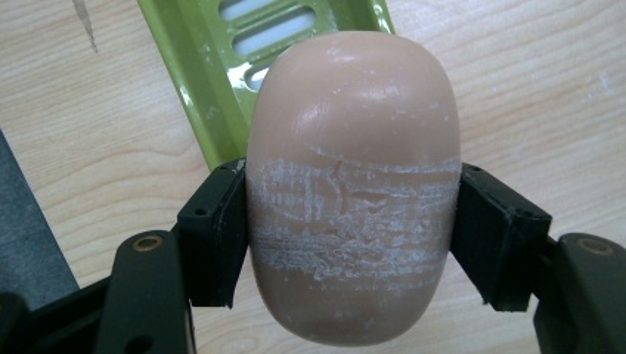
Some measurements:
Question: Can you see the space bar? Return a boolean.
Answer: false

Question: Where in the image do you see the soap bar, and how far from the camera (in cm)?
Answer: (352, 193), 6.6 centimeters

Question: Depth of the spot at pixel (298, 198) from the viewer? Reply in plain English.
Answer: The distance from the camera to the spot at pixel (298, 198) is 6.7 centimeters.

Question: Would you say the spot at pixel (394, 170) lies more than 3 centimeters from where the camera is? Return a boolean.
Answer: true

